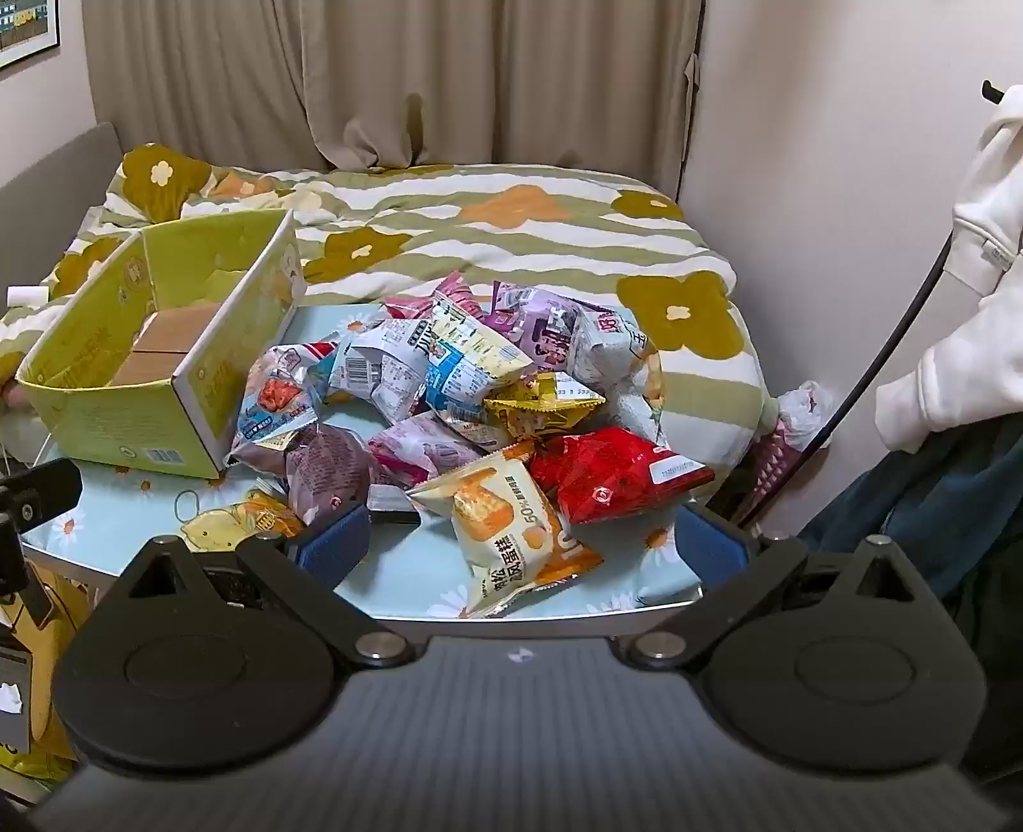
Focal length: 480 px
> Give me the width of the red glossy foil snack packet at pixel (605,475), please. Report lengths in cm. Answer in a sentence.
The physical width of the red glossy foil snack packet at pixel (605,475) comes out to 6 centimetres.
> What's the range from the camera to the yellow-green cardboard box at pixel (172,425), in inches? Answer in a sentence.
The camera is separated from the yellow-green cardboard box at pixel (172,425) by 12 inches.
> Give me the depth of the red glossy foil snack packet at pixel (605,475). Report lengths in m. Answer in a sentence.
Looking through the camera, the red glossy foil snack packet at pixel (605,475) is about 0.28 metres away.
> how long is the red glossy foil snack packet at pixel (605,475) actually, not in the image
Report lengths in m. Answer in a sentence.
The overall length of the red glossy foil snack packet at pixel (605,475) works out to 0.10 metres.
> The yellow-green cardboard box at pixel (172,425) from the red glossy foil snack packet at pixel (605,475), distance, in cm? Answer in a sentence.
Measured point to point, the yellow-green cardboard box at pixel (172,425) and the red glossy foil snack packet at pixel (605,475) are 32 centimetres apart.
